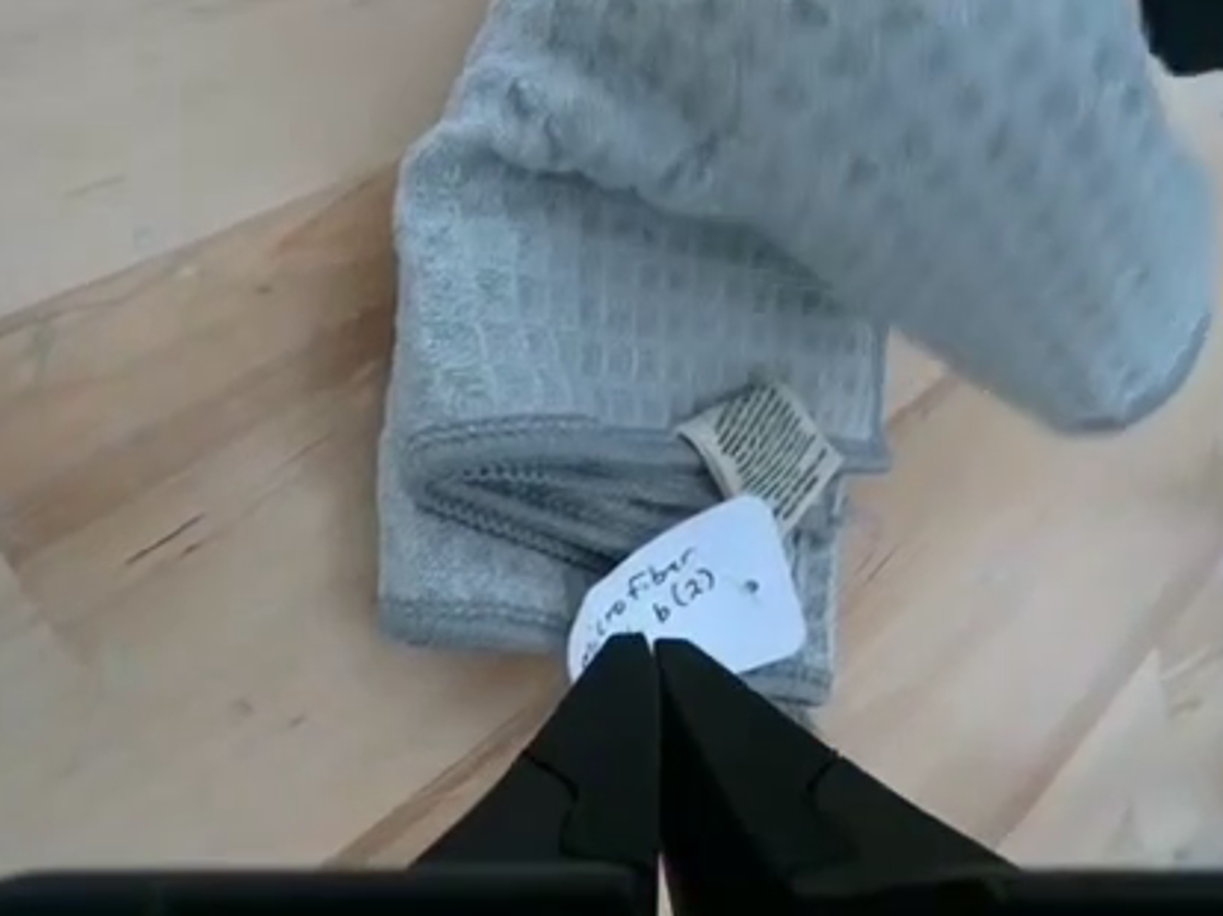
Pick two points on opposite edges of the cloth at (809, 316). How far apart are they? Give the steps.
Actual size ~ 12.0 cm
Edge pixels: (400, 316), (1209, 316)
Size in the image = 1209 - 400 = 809 px
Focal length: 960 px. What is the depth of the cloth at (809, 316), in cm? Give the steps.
Depth = focal length * actual size / size in the image = 960 * 12.0 / 809 = 14.2 cm
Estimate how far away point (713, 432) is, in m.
0.16
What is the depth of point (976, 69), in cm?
11.6
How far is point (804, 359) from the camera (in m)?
0.17
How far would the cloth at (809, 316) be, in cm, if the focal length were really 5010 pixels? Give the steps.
Depth = focal length * actual size / size in the image = 5010 * 12.0 / 809 = 74.3 cm
